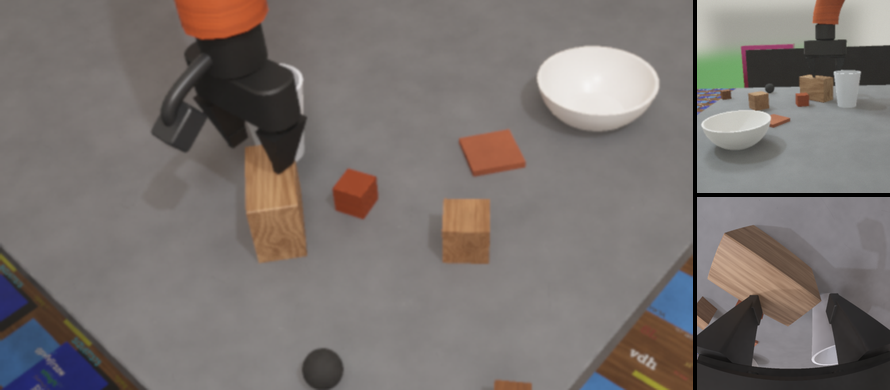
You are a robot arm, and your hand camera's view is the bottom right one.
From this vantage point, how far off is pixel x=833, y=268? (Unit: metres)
0.152 m
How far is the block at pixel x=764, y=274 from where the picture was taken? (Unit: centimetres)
8.2 cm
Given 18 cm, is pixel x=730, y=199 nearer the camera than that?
Yes
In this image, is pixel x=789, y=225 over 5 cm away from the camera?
Yes
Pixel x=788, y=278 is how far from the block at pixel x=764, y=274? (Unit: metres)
0.018 m
